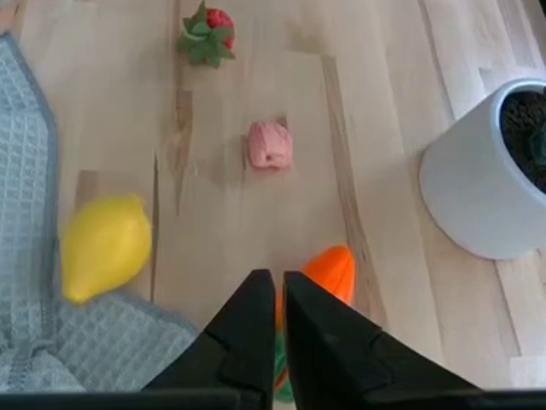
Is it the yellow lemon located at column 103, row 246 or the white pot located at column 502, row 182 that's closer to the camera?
The yellow lemon sits closer.
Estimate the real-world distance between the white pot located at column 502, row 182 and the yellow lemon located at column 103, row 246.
Close to 21.9 cm.
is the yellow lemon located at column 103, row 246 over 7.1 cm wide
No
